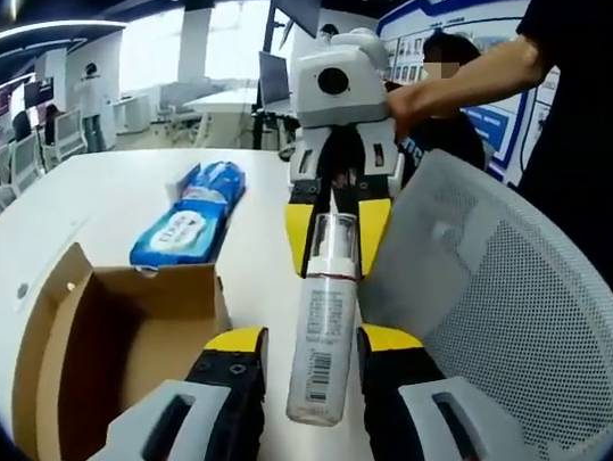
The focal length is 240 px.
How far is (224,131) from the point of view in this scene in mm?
2317

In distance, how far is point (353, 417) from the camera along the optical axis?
0.19 m

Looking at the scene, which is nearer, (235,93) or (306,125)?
(306,125)

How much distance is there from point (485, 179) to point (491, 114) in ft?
5.12

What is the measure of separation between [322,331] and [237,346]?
1.63 inches

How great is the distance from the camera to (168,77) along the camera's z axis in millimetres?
3460

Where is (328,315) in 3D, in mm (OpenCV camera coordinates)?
(10, 42, 112)

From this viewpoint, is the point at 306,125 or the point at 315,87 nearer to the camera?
the point at 315,87

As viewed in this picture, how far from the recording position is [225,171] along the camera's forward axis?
46.8 centimetres

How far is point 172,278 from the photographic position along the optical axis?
213 mm

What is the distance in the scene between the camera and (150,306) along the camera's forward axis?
0.749 feet

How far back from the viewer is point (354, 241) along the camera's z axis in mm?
136

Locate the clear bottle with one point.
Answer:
[321,332]

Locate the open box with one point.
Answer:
[113, 338]

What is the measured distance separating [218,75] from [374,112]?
16.095ft

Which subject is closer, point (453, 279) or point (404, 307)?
point (453, 279)

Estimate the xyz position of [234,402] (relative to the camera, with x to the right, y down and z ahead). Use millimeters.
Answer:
(-22, 53, 57)

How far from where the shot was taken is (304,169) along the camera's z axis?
179 mm

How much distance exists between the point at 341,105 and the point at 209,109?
2196 mm
